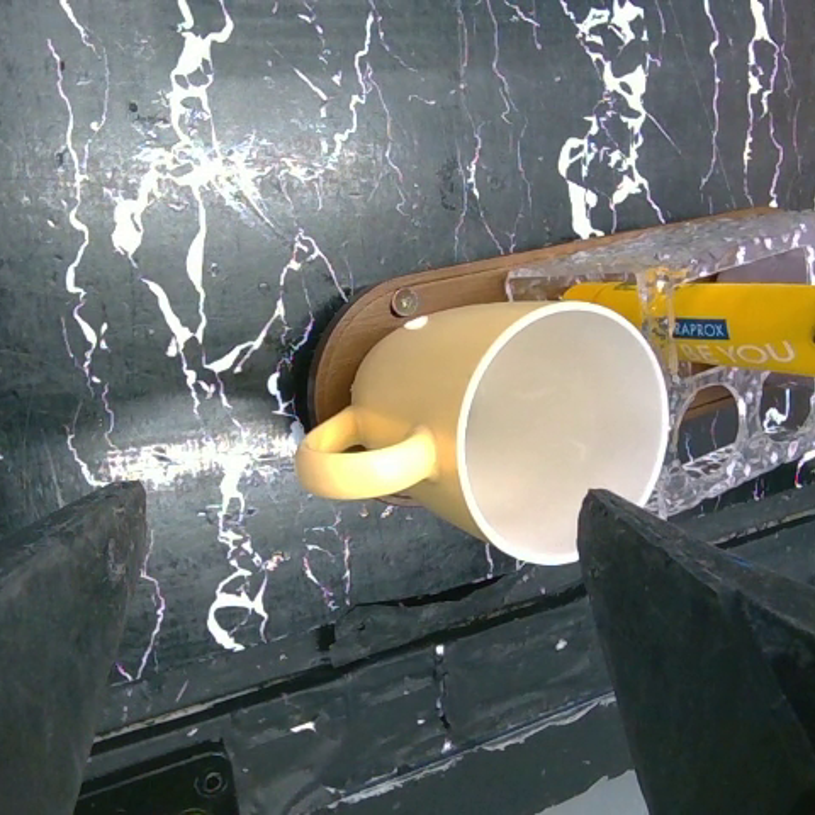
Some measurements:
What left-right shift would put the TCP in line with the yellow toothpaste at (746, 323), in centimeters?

right: 12.5 cm

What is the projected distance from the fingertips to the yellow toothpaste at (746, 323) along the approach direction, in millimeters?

94 mm

